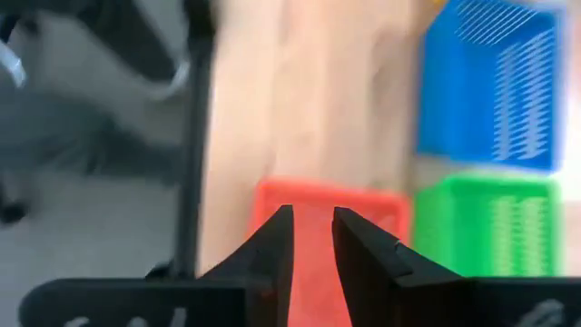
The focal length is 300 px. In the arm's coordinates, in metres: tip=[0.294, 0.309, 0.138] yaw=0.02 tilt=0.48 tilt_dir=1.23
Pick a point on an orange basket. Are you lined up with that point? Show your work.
Orange basket: at (313, 273)
Going straight down, the gripper lands at: (271, 202)
Gap right in the picture ~ 0.037 m
Gap up in the picture ~ -0.063 m
Picture right, in the arm's axes = (cos(yaw), sin(yaw)) = (cos(0.02), sin(0.02)) = (1.000, 0.020)
Picture up, in the arm's axes = (-sin(yaw), cos(yaw)) = (-0.020, 1.000)
Move = gap right * picture right + gap up * picture up = 0.037 * (1.000, 0.020) + (-0.063) * (-0.020, 1.000) = (0.038, -0.062) m
New position = tip + move = (0.294, 0.309) + (0.038, -0.062) = (0.332, 0.247) m
Length of the move = sqrt(0.038**2 + (-0.062)**2) = 0.073 m
Lined up (within 0.02 m)? 0.073 >= 0.02, so no
